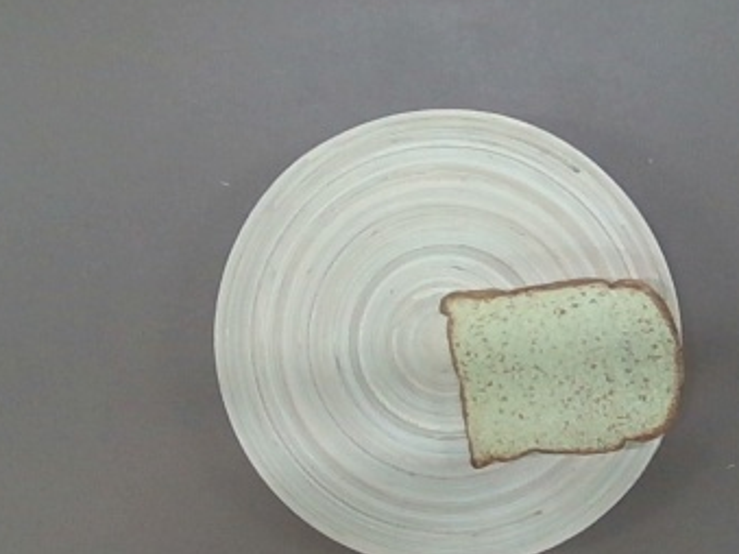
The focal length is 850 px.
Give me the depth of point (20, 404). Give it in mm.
That's 623 mm.
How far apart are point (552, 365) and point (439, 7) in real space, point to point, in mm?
I'd say 239 mm.
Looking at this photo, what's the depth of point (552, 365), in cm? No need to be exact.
Approximately 52 cm.
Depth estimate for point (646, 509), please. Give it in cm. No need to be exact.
Around 56 cm.
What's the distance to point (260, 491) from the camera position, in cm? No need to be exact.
60 cm.
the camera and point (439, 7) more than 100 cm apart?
No
